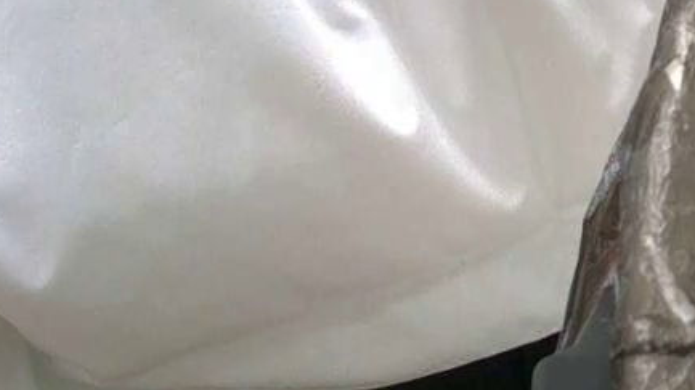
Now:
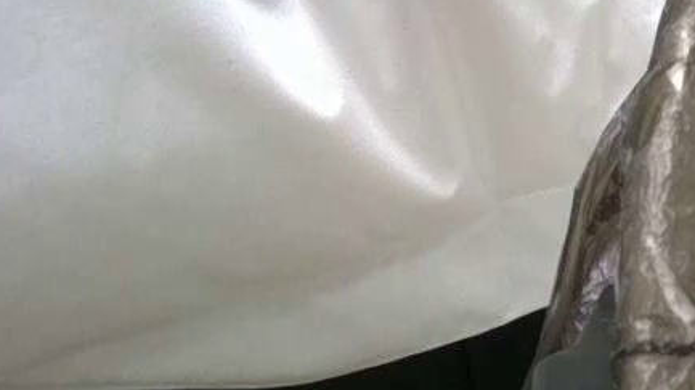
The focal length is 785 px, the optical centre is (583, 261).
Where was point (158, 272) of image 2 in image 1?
[251, 282]
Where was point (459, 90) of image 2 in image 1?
[526, 106]
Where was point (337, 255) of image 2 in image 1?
[412, 265]
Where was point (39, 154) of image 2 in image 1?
[150, 176]
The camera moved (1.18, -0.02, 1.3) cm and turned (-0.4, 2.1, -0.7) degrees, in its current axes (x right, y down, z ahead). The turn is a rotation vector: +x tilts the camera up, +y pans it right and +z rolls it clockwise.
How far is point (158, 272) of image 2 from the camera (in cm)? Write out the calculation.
Match in image 1: (251, 282)
Lens distortion: small
Without the rotation = (251, 282) rotated by (0.4, -2.1, 0.7) degrees = (216, 273)
Shift in x = 216 − 158 = 58 px
Pixels from centre = 216 − 583 = -367 px
Depth = (focal length × move right − pixels from centre × move ahead) / shift = (785 × 1.18 − (-367) × 1.3) / 58 = (926.3 − (-477.1)) / 58 = 1403.4 / 58 = 24.2 cm
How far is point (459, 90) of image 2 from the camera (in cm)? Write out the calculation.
Match in image 1: (526, 106)
Lens distortion: small, but non-square pixels can throw off triangulation
Depth by eye ≈ 26.3 cm
